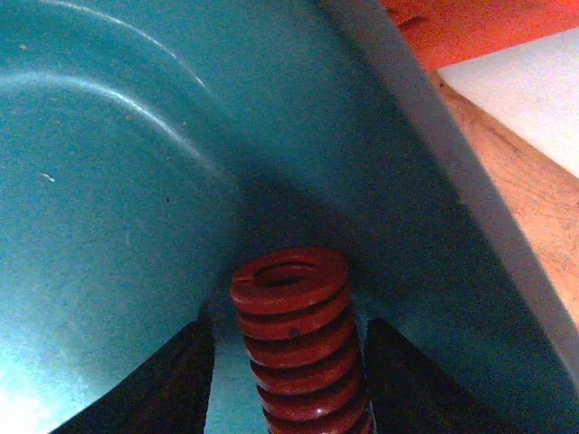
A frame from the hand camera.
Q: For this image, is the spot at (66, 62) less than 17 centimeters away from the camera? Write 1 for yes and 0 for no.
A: 1
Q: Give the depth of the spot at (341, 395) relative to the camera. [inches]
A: About 3.1 inches.
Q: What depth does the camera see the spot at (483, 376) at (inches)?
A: Its depth is about 2.8 inches.
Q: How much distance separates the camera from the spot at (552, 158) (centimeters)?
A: Around 13.2 centimeters.
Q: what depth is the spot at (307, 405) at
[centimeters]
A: Roughly 7.8 centimeters from the viewpoint.
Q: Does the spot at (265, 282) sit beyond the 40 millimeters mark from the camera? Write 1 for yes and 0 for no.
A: 1
